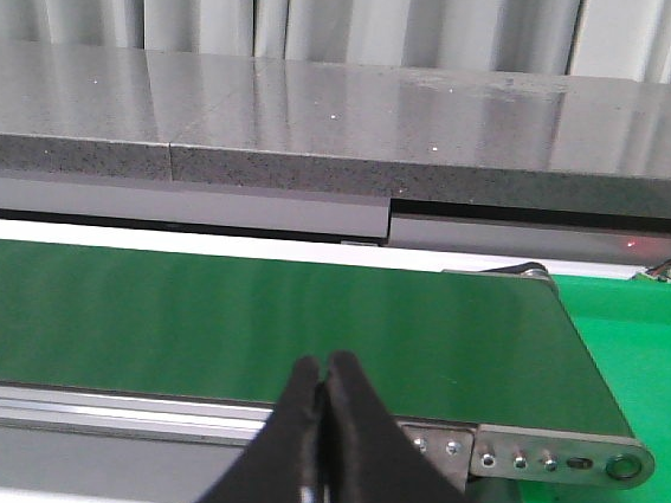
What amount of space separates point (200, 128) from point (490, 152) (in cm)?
30.6

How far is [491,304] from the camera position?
378 mm

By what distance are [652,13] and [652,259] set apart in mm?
643

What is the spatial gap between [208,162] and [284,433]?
0.51 meters

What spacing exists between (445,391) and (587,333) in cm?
23.2

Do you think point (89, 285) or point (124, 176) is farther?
point (124, 176)

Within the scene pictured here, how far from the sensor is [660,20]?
1036 mm

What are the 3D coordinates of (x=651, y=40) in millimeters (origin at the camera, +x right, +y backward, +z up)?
(558, -1047, 372)

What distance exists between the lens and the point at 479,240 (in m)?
0.61

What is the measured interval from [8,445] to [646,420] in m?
0.39

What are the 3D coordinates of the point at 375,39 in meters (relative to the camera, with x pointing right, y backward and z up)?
(0.074, -1.072, 0.390)

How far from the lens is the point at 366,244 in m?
0.61

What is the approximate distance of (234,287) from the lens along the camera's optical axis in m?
0.38

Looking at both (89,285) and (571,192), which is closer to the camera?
(89,285)

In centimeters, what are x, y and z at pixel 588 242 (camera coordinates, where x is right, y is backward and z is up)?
(25.5, -59.7, 1.0)

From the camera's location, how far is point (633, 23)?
1040mm

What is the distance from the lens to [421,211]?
0.60 meters

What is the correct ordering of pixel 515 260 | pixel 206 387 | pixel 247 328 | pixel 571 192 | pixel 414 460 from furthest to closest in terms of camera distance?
pixel 515 260 > pixel 571 192 > pixel 247 328 > pixel 206 387 > pixel 414 460

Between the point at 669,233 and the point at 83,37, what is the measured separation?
1.05 meters

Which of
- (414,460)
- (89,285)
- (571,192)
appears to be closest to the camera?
(414,460)

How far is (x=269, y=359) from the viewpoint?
0.32 meters

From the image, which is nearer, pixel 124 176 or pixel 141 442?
pixel 141 442

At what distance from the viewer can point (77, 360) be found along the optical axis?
30.4 centimetres
